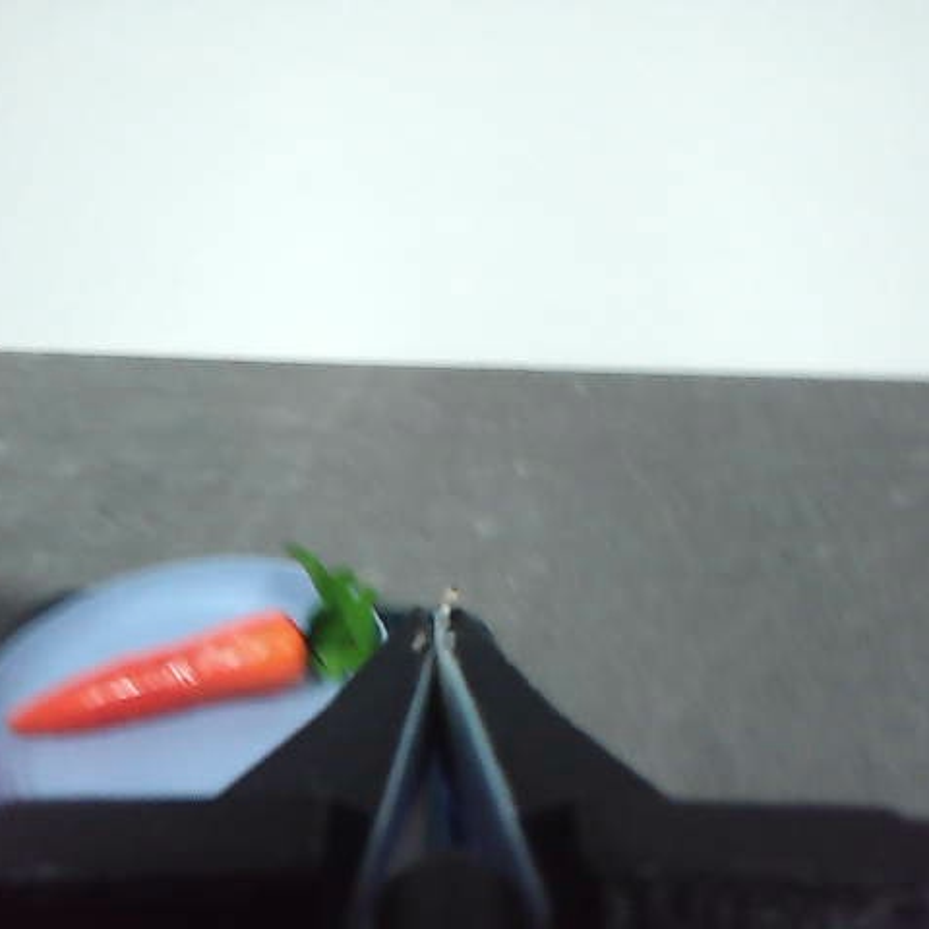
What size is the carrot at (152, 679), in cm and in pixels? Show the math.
Actual size ≈ 13.9 cm
Endpoints: (13, 714), (304, 641)
Apparent size = √((304 − 13)² + (714 − 641)²) = 300 px
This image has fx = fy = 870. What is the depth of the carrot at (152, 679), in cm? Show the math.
Distance = focal length × actual size / apparent size = 870 × 13.9 / 300 = 40.3 cm
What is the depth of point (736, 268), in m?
0.743
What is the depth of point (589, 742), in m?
0.090
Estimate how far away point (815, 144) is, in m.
0.688
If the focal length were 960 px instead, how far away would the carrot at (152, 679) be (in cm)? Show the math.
Distance = focal length × actual size / apparent size = 960 × 13.9 / 300 = 44.5 cm
